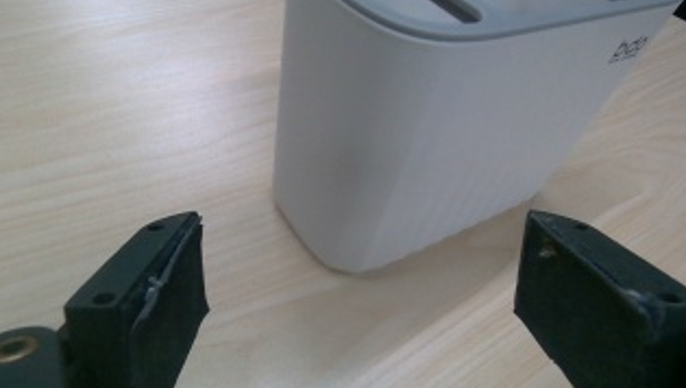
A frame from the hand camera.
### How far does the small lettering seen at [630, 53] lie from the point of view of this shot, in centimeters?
I'd estimate 18.6 cm.

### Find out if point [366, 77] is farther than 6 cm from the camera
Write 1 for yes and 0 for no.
1

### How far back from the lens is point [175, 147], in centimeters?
Its depth is about 23.7 cm.

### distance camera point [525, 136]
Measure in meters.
About 0.188 m.

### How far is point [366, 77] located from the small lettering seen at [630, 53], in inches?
About 4.6 in apart.

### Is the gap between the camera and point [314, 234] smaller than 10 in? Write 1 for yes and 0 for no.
1

